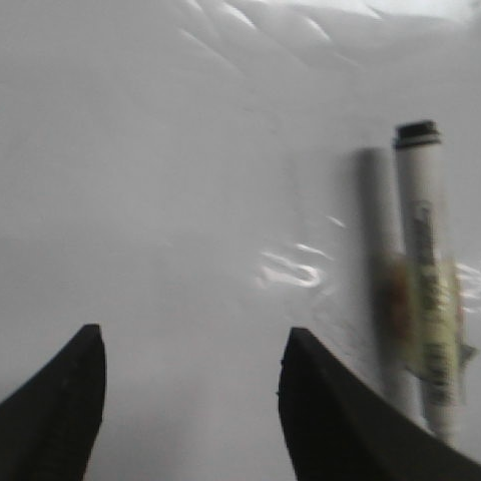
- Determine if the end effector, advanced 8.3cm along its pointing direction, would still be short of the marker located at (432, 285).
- No.
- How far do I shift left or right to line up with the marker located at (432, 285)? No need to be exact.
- 3in to the right.
